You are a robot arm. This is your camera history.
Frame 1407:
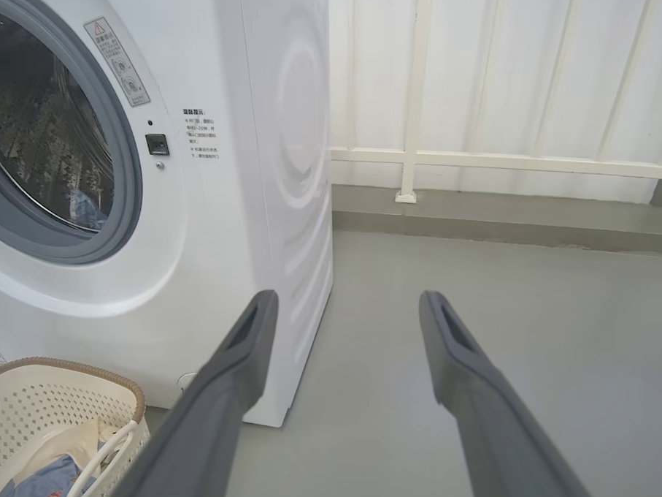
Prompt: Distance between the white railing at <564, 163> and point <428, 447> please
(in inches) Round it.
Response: 35 in

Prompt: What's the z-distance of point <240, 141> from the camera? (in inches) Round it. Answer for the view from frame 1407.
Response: 13 in

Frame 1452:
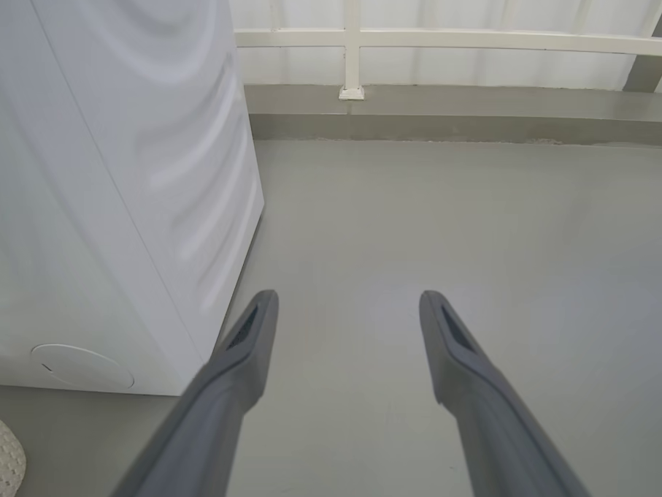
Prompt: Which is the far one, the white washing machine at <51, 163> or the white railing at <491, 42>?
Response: the white railing

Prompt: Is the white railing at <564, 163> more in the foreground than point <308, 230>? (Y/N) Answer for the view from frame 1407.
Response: N

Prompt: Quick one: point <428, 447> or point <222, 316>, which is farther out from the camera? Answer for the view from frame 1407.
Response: point <428, 447>

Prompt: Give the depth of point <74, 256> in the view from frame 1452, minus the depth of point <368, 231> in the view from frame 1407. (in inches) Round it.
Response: -36 in

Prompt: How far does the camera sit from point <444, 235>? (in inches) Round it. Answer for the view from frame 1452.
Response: 26 in

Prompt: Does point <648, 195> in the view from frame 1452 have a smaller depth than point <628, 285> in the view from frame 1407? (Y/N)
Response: Y

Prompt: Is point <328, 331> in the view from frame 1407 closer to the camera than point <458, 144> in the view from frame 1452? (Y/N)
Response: Y

